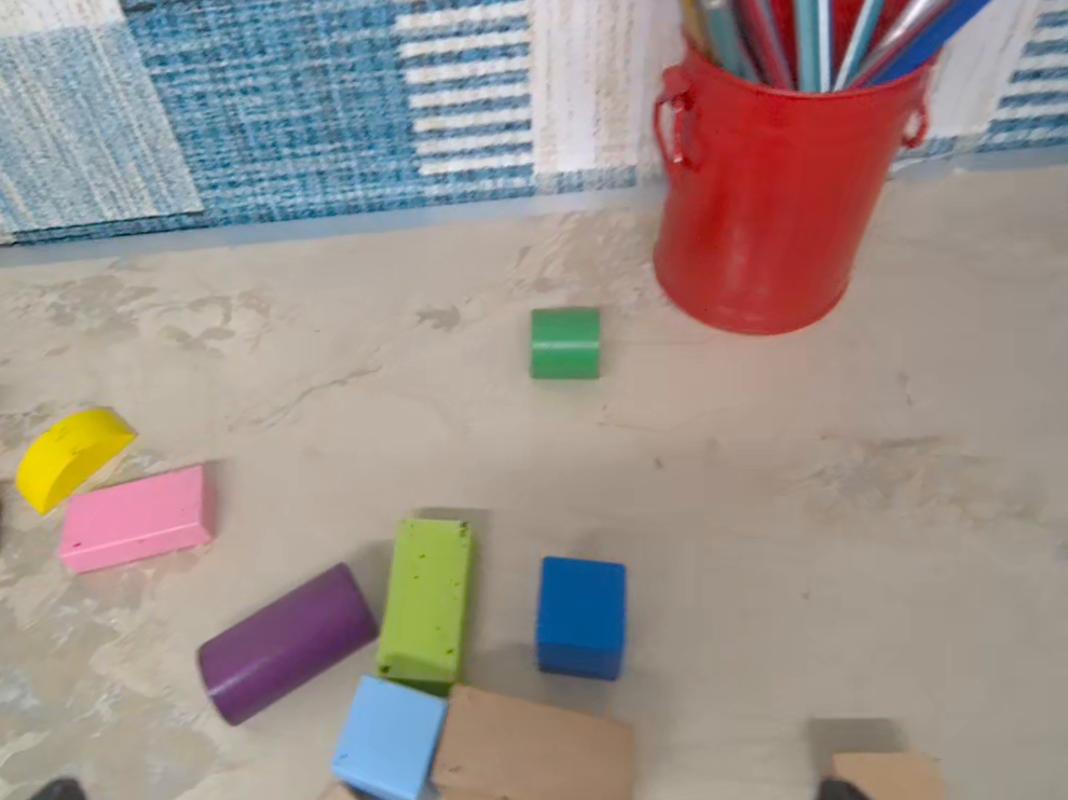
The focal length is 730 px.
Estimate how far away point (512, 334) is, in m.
0.36
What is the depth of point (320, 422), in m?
0.35
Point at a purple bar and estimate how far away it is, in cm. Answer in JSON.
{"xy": [300, 635], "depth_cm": 25.8}
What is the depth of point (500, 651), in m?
0.27
